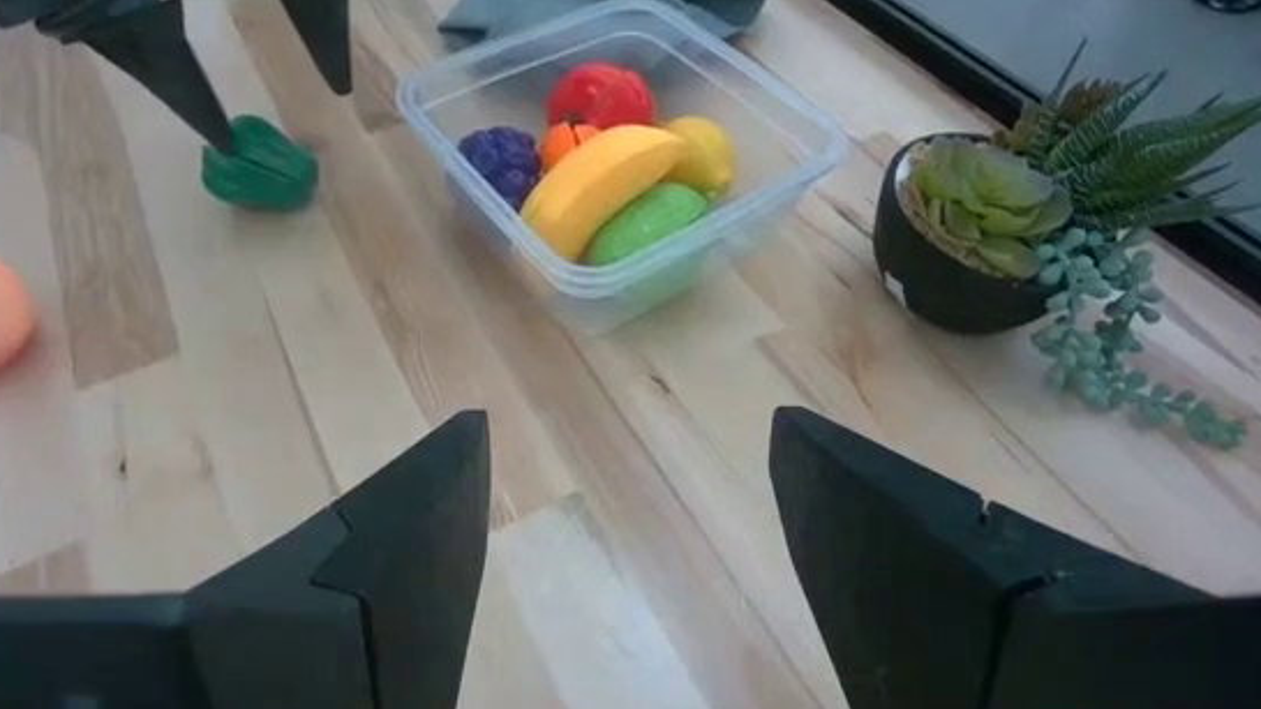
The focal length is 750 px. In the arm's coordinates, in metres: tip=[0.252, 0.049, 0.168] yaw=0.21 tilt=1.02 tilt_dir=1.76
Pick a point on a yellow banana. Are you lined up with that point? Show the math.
Yellow banana: at (606, 181)
Spot straight below the gripper: (571, 696)
Error right in the picture ≈ 0.014 m
Error up in the picture ≈ 0.196 m
Picture right, in the arm's axes = (cos(yaw), sin(yaw)) = (cos(0.21), sin(0.21)) = (0.978, 0.208)
Picture up, in the arm's axes = (-sin(yaw), cos(yaw)) = (-0.208, 0.978)
Move = error right × picture right + error up × picture up = 0.014 × (0.978, 0.208) + 0.196 × (-0.208, 0.978) = (-0.027, 0.195) m
Target = tip + move = (0.252, 0.049) + (-0.027, 0.195) = (0.225, 0.244) m
Length of the move = √((-0.027)² + 0.195²) = 0.197 m
Lined up (within 0.02 m)? 0.197 ≥ 0.02, so no
